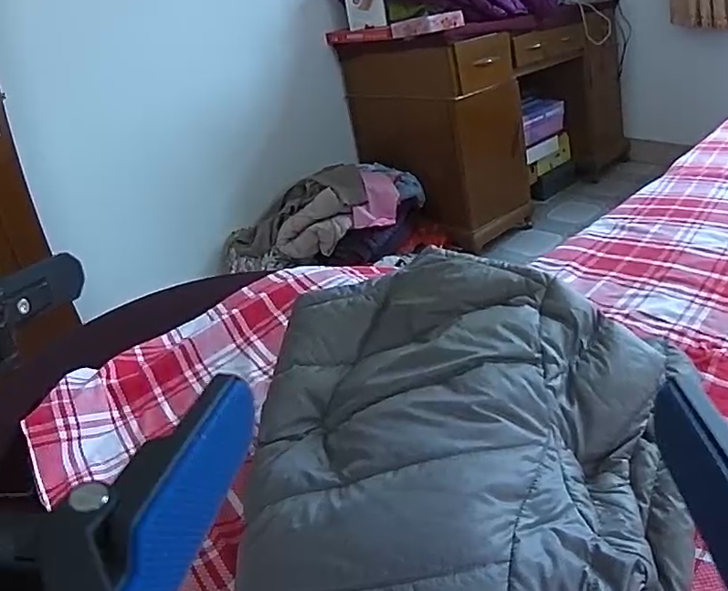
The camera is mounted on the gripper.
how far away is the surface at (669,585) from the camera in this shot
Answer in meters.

The depth is 0.212 m.

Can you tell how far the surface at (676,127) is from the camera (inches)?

Around 82.6 in.

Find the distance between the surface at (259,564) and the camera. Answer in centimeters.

The camera is 26.6 cm from the surface at (259,564).

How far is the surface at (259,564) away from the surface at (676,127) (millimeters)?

2459 mm

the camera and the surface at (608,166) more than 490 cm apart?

No

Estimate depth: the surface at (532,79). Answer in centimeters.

Approximately 206.5 cm.

